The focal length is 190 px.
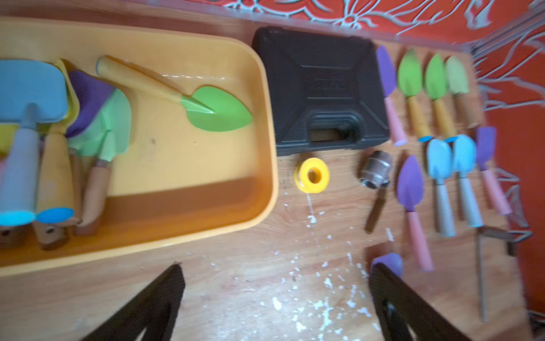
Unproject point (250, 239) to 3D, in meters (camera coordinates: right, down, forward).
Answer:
(-0.041, 0.114, 0.311)

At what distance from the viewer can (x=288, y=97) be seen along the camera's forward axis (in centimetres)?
29.0

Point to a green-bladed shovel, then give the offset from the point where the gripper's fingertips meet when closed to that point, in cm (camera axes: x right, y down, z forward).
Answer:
(218, 109), offset (-9.4, -13.6, 21.7)

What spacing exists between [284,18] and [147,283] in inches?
19.95

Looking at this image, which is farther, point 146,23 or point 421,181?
point 421,181

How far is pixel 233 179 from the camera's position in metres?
0.312

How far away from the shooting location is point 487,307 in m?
0.434

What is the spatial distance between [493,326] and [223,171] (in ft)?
2.223

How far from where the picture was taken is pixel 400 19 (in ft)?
1.490

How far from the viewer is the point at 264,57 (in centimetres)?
28.9

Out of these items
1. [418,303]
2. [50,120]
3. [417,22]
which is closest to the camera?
[418,303]

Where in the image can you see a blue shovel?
(29,88)

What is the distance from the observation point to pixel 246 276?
30.1 cm

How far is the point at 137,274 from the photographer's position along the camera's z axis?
0.263 metres

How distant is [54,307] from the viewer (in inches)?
9.26

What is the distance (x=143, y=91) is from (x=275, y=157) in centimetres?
22.1

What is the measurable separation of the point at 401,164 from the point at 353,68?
0.228 m

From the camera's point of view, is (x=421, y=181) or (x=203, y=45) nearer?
(x=203, y=45)

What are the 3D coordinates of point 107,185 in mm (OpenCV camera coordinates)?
(-221, 25, 250)
